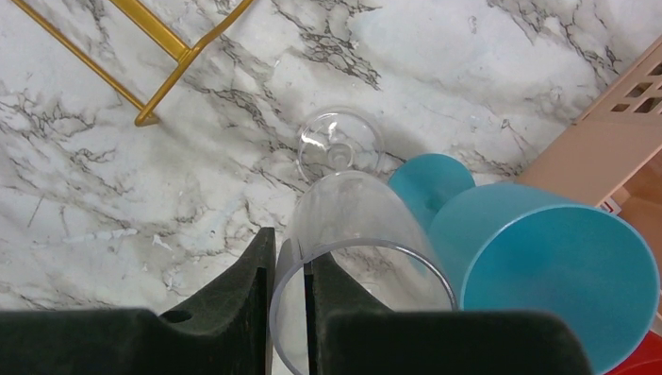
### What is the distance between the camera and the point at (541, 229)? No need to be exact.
23 centimetres.

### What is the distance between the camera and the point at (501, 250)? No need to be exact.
25 centimetres.

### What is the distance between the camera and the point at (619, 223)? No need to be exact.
17 centimetres.

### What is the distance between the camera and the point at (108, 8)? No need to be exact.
28 centimetres.

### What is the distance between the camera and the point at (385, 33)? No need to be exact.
30 centimetres.

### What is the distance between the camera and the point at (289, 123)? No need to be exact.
31 centimetres.

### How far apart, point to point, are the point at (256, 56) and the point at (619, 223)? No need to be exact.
24 centimetres.

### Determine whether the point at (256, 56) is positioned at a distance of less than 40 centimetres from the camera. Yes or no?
Yes.

